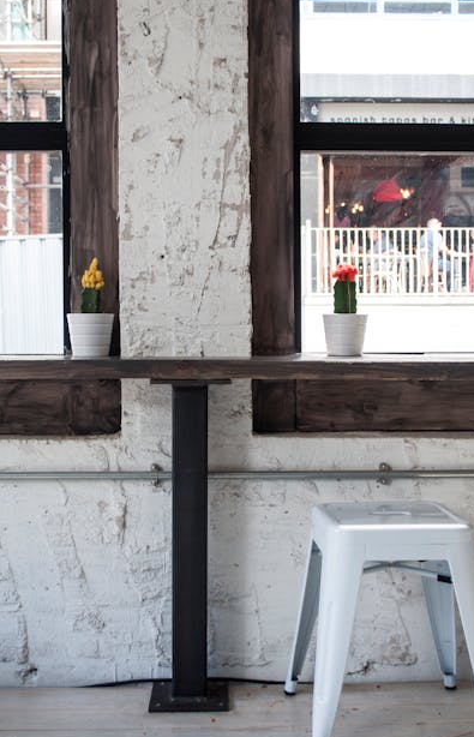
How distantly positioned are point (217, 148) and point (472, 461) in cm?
123

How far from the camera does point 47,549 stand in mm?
2789

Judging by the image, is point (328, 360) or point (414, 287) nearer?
point (328, 360)

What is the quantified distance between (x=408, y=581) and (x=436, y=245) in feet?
3.48

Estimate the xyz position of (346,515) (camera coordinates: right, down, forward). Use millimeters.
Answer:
(284, 382, 2419)

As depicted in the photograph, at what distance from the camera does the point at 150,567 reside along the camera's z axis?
9.20 ft

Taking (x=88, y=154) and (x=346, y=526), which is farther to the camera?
(x=88, y=154)

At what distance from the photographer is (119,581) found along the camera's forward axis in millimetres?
2800

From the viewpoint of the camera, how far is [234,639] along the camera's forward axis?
282 centimetres

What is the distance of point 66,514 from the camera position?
2.79m

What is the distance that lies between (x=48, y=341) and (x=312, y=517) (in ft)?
3.31

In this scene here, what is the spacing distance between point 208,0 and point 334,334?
1.06 meters

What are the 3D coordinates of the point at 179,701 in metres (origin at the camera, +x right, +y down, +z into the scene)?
(-0.16, 0.94, 2.62)

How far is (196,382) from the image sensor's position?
2.54 m

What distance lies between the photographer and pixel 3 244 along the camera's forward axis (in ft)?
9.61

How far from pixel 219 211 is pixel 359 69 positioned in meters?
0.68

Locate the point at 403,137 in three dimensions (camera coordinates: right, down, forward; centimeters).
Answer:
(53, -73, 294)

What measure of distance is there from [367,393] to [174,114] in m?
1.03

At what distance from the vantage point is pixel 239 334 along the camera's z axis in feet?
9.17

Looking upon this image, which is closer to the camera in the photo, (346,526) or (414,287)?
(346,526)

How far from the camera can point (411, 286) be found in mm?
2993
